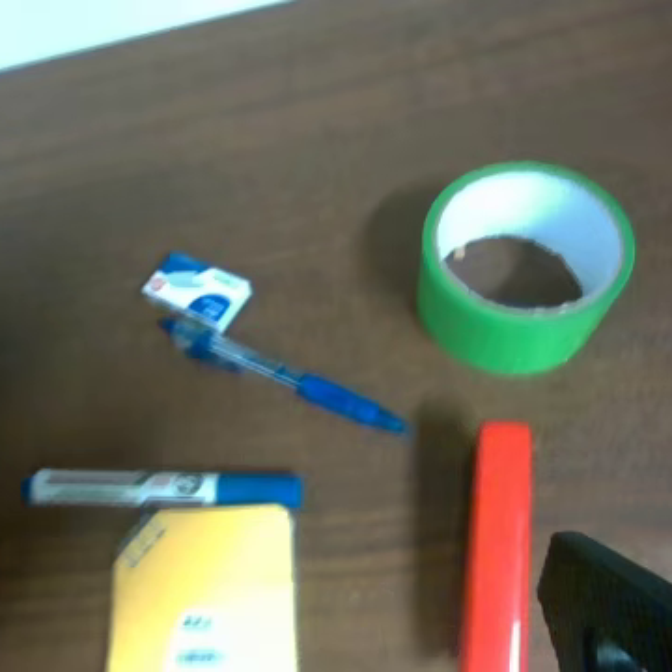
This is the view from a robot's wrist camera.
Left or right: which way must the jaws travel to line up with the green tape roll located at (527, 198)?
For the green tape roll located at (527, 198), it's right.
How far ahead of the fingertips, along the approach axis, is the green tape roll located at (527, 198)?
234 millimeters in the pointing direction.
